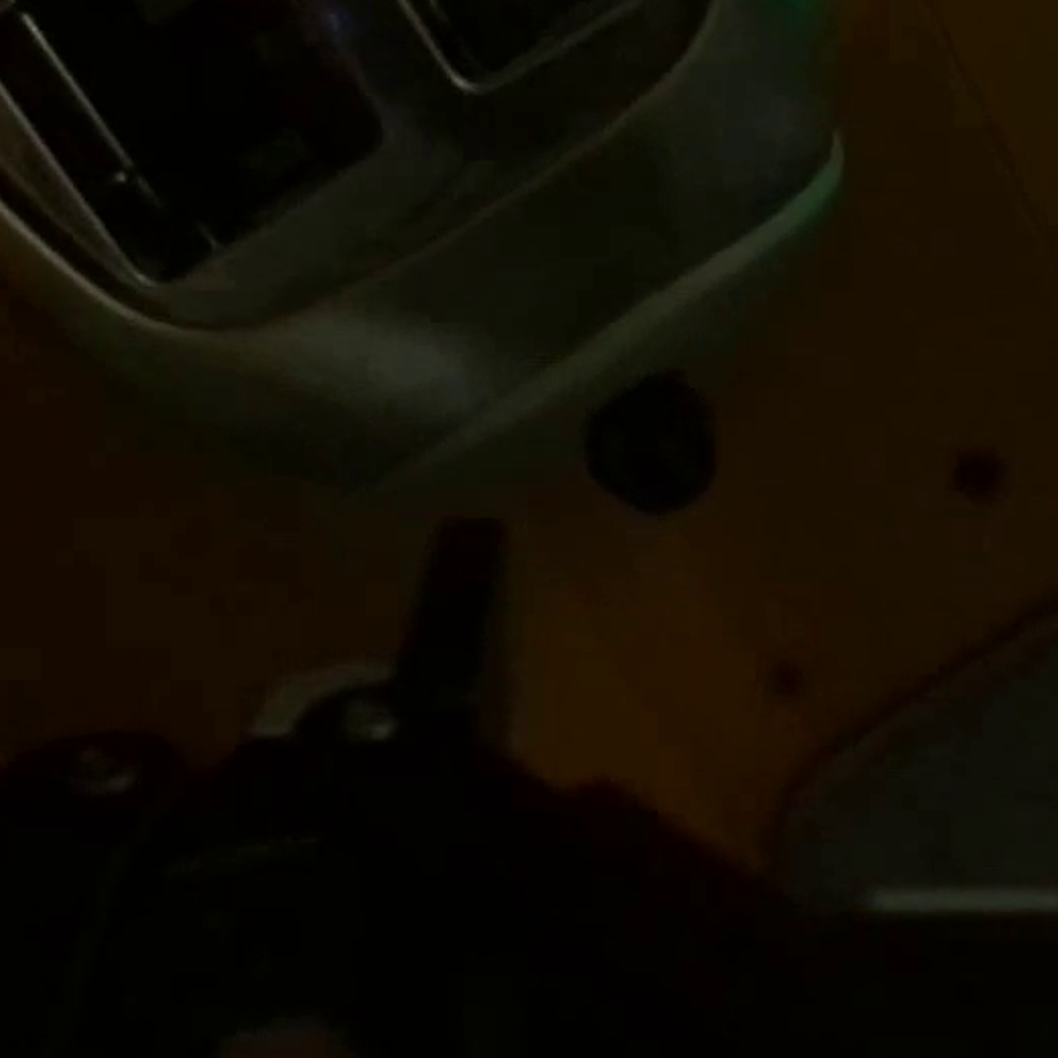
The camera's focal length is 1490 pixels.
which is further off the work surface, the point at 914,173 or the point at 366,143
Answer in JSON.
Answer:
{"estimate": "point at 366,143"}
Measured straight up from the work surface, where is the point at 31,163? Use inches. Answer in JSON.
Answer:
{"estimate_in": 6.7}
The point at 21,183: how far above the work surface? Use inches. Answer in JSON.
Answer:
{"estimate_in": 6.8}
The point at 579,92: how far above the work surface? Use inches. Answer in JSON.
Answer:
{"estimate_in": 6.7}
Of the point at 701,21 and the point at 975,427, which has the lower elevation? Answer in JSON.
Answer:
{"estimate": "point at 975,427"}
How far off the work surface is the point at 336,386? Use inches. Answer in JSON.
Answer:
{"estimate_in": 6.7}
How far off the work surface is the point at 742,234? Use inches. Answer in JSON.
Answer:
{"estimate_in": 6.4}
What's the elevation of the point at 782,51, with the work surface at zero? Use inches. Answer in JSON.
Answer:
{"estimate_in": 6.6}
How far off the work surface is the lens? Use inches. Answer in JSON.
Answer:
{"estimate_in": 14.8}
